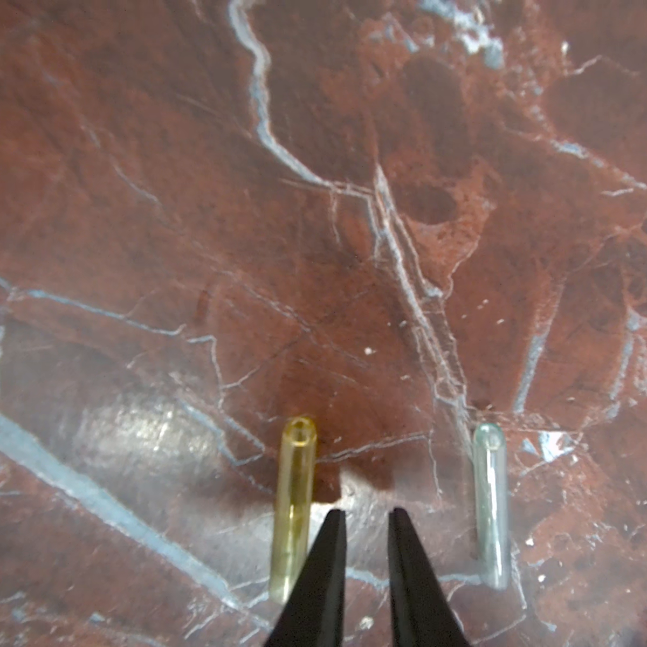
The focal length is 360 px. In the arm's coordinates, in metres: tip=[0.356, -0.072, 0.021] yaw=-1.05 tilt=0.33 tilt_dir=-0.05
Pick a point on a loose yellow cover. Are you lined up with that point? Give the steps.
Loose yellow cover: at (296, 503)
Going straight down, the gripper lands at: (360, 501)
Gap right in the picture ~ -0.018 m
Gap up in the picture ~ 0.005 m
Picture right, in the arm's axes = (cos(yaw), sin(yaw)) = (cos(-1.05), sin(-1.05)) = (0.498, -0.867)
Picture up, in the arm's axes = (-sin(yaw), cos(yaw)) = (0.867, 0.498)
Move = gap right * picture right + gap up * picture up = -0.018 * (0.498, -0.867) + 0.005 * (0.867, 0.498) = (-0.005, 0.018) m
Target = tip + move = (0.356, -0.072) + (-0.005, 0.018) = (0.351, -0.054) m
Length of the move = sqrt((-0.005)**2 + 0.018**2) = 0.019 m
Lined up (within 0.02 m)? 0.019 < 0.02, so yes
